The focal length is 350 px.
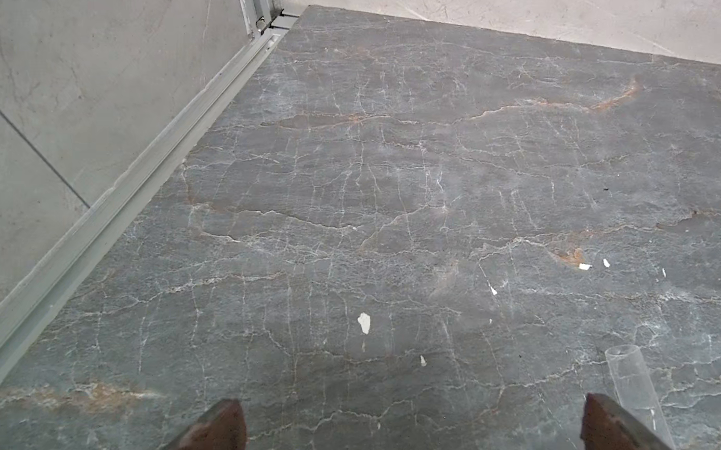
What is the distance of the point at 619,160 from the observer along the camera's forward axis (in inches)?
9.33

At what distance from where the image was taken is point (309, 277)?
20.0 centimetres

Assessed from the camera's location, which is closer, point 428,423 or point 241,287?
point 428,423

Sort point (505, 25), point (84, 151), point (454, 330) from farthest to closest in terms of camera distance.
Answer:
point (505, 25), point (84, 151), point (454, 330)

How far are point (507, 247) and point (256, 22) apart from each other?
15.03 inches

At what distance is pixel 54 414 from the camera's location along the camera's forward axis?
171 mm

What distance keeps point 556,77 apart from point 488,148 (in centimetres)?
12.8

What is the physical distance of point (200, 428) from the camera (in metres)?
0.086

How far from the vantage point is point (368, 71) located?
12.75 inches

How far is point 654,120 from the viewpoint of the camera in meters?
0.260

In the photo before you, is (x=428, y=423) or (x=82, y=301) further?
(x=82, y=301)

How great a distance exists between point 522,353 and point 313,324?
106mm

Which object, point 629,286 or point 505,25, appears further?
point 505,25

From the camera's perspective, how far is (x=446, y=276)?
19.2 cm

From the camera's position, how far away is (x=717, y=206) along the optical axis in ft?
0.672

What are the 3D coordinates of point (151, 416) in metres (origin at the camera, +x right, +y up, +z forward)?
(-0.088, -0.077, 0.166)

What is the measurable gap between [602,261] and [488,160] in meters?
0.100

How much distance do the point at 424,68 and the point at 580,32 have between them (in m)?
0.192

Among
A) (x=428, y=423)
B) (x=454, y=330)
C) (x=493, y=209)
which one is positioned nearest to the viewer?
(x=428, y=423)

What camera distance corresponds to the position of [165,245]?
0.725 ft

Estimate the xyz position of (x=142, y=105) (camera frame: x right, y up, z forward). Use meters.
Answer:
(-0.172, 0.091, 0.310)

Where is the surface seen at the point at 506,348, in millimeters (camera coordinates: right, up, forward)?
(74, -58, 166)

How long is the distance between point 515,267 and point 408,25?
0.293 metres
